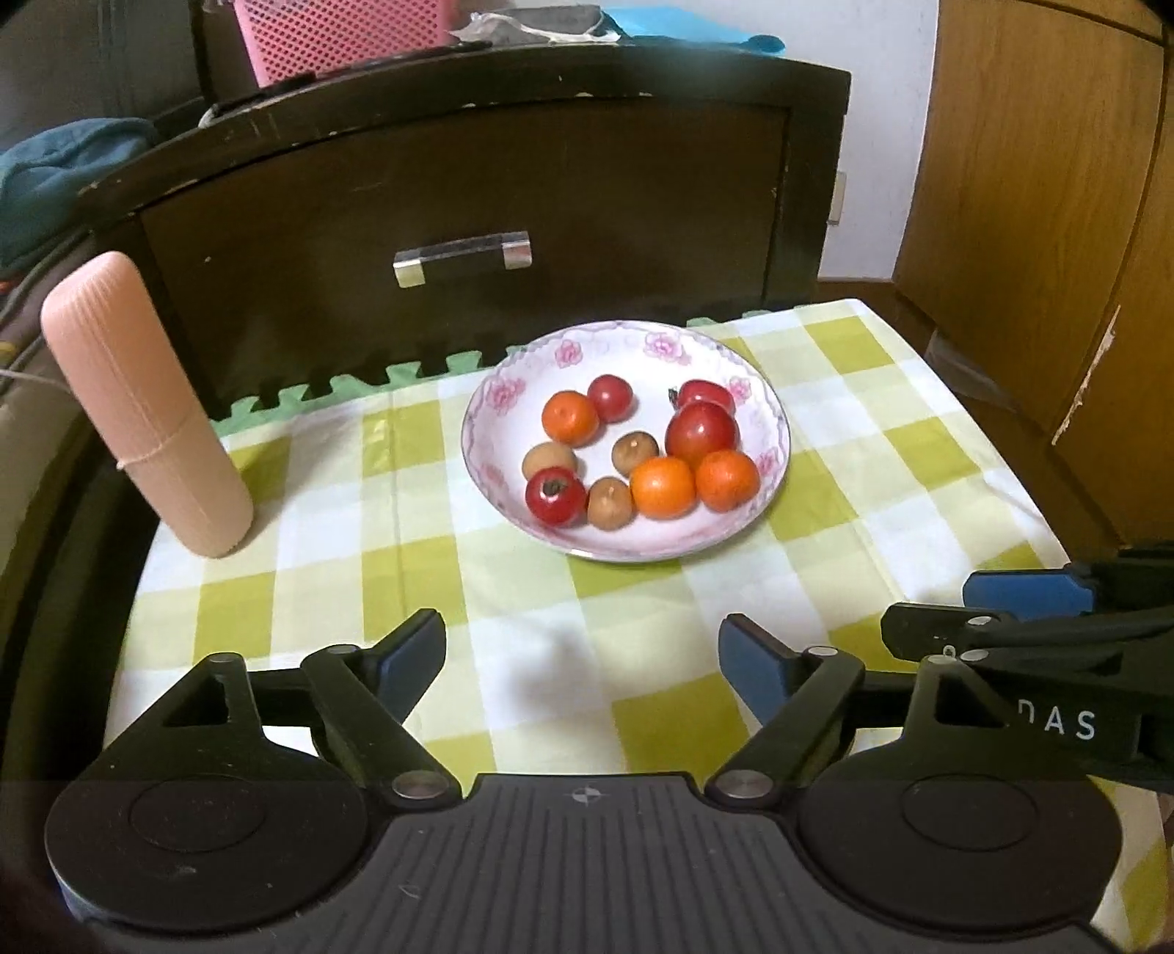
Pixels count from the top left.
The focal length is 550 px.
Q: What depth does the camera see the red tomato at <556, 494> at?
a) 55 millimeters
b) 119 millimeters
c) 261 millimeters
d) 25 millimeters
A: c) 261 millimeters
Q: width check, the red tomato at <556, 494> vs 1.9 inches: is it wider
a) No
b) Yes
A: a) No
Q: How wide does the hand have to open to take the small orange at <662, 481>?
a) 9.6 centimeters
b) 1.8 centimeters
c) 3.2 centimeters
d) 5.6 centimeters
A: c) 3.2 centimeters
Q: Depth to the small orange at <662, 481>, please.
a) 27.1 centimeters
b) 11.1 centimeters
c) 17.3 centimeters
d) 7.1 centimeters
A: a) 27.1 centimeters
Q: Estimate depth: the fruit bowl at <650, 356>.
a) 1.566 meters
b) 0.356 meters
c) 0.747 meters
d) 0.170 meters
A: b) 0.356 meters
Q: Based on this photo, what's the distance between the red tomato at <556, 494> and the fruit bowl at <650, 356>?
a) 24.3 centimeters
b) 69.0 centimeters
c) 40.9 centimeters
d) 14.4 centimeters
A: d) 14.4 centimeters
